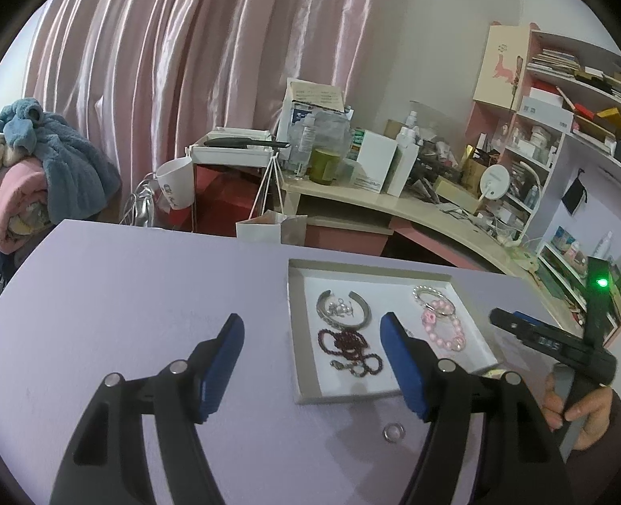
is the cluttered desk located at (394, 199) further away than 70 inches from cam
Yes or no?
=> No.
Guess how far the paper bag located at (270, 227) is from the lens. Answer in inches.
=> 23.7 inches.
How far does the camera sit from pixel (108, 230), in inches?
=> 12.5 inches.
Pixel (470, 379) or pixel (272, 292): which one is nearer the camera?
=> Pixel (470, 379).
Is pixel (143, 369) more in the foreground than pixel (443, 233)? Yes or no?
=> Yes.
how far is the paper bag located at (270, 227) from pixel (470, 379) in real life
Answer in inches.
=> 22.5 inches.
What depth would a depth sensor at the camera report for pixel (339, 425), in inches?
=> 7.3 inches.
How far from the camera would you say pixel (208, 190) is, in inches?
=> 24.3 inches.
